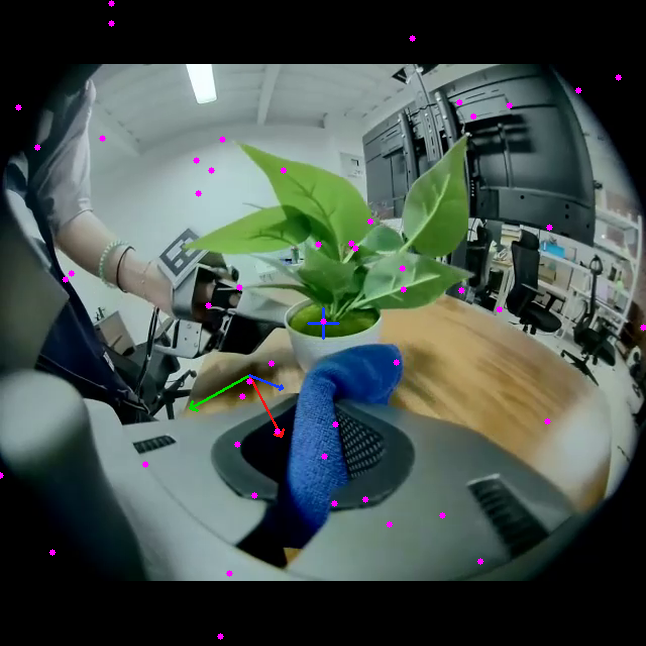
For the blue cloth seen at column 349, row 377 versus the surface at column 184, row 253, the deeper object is the surface at column 184, row 253.
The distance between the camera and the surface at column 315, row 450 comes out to 2.5 in.
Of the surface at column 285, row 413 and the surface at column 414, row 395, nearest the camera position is the surface at column 285, row 413.
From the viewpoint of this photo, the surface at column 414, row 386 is 6.0 in away.
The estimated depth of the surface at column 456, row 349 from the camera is 7.4 in.
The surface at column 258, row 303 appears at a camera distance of 6.3 in.
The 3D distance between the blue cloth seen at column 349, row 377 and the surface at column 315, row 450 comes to 2.1 in.
